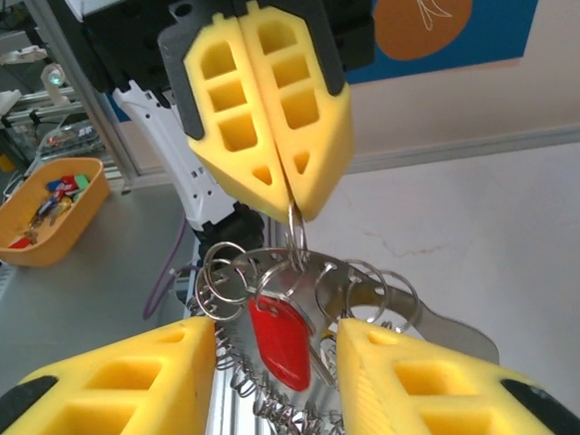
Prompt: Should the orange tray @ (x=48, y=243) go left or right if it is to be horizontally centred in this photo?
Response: right

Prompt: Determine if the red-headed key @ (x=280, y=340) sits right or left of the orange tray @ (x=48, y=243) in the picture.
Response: right

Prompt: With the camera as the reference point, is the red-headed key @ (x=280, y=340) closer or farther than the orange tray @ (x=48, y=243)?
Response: closer

